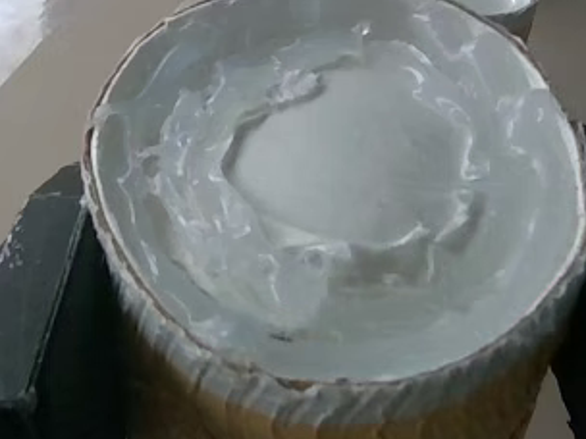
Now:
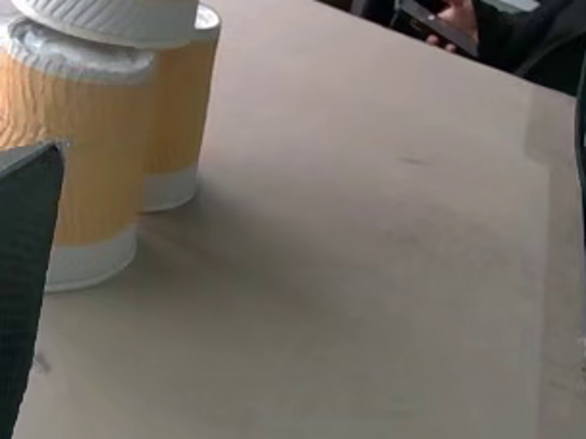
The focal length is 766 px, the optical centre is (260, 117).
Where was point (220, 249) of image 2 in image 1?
hidden
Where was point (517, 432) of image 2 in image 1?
out of view
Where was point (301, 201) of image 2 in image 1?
out of view
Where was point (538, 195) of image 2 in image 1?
out of view
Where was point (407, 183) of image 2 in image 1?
out of view
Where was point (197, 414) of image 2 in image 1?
out of view
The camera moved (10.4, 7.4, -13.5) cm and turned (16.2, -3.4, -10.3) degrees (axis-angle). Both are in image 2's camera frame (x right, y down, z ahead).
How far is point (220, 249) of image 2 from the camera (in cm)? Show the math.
In image 1: hidden, so can't triangulate
Depth ≈ 32.7 cm
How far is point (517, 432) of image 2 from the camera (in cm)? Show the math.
In image 1: out of view, so can't triangulate
Depth ≈ 27.0 cm
